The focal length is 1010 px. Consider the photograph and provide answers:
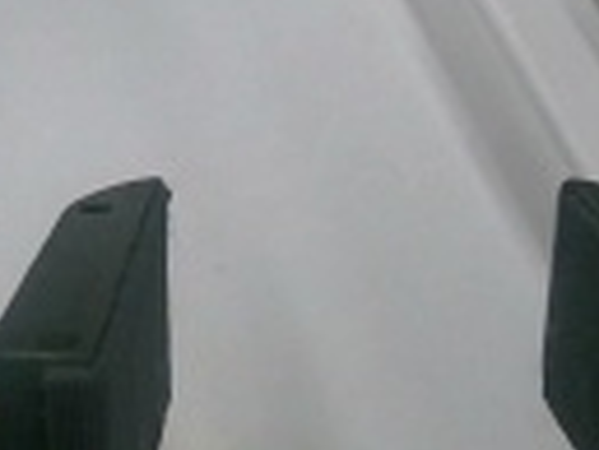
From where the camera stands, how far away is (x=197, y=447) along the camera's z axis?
17.6cm

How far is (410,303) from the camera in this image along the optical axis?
7.61 inches

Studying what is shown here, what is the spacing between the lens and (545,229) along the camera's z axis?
0.669ft

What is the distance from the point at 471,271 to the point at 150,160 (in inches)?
2.62

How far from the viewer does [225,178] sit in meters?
0.200

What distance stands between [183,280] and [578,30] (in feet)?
0.352

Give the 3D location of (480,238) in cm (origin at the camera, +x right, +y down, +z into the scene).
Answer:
(3.5, 0.3, 20.1)

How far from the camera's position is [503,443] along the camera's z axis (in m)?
0.184

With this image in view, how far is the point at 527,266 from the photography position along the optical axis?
20.0cm

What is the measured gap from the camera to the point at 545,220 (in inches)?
8.08

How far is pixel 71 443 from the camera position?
69 millimetres

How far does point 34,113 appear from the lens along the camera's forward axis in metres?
0.201

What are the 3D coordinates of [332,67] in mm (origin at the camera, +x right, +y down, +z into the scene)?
(7, -34, 215)

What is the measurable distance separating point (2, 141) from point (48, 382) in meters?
0.139

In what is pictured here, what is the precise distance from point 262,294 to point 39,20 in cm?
7.8

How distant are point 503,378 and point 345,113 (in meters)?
0.062

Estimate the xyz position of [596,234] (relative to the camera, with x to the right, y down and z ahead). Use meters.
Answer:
(0.026, 0.001, 0.088)
